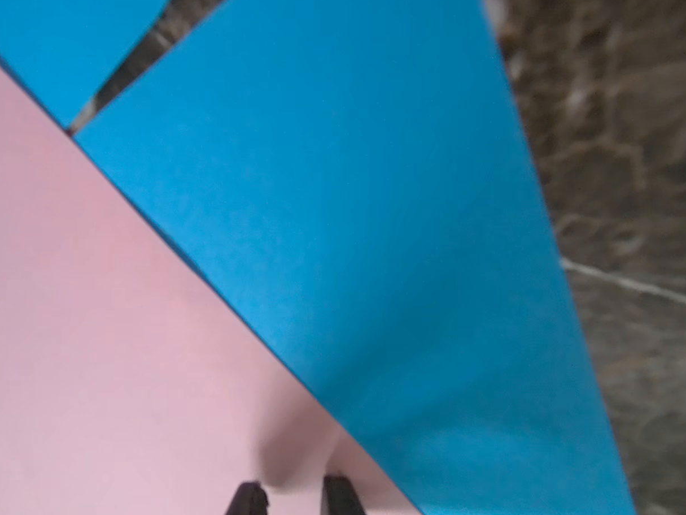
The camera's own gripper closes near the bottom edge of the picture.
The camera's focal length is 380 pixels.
left/right distance from the fingertips to the blue paper at (60, 8)
[inches] Format: JSON Count right as positive.
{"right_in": -1.5}

Fingertips to the pink paper at (37, 364): how far in inches? Format: JSON
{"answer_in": 2.9}

Checking: how far is the blue paper at (60, 8) from my camera right now in inches? Format: JSON
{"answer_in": 2.4}

